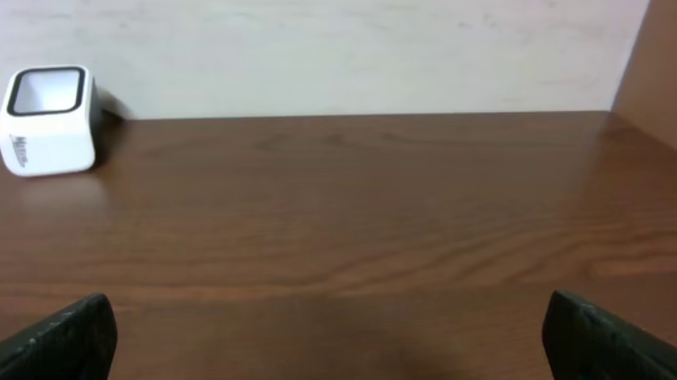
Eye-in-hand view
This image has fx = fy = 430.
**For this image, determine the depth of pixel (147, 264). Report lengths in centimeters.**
33.7 cm

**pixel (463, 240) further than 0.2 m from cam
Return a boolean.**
True

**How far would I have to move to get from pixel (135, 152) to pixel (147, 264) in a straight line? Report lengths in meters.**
0.207 m

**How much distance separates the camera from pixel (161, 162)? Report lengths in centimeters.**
47.4 cm

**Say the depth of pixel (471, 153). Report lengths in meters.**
0.525 m

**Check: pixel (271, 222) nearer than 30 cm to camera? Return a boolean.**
False

